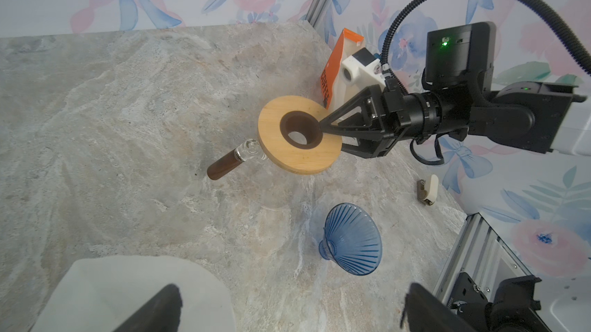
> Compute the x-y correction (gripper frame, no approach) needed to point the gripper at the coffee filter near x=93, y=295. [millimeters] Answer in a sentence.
It's 105mm to the left and 26mm down in the gripper's frame.
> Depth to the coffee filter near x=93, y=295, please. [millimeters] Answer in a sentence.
Relative to the camera, the coffee filter near x=93, y=295 sits at a depth of 122mm.
